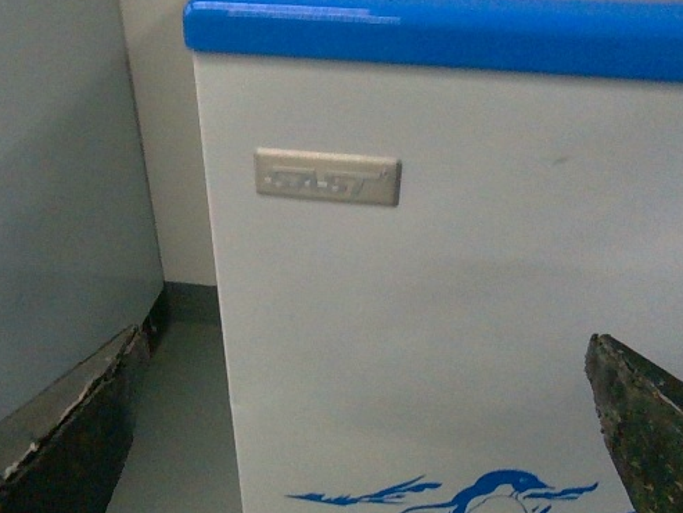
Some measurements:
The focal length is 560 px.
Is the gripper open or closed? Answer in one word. Open
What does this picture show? A white appliance-like box with a blue top edge, a small badge and a blue decorative design stands beside a grey panel, with two dark, worn gripper fingers at the sides of the view.
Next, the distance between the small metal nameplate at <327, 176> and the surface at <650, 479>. Approximately 211 mm
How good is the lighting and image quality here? The picture is rather dim and grainy, and the lettering on the badge is hard to read.
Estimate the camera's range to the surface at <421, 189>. Approximately 272 mm
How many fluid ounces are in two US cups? Two US cups hold 16 US fluid ounces.
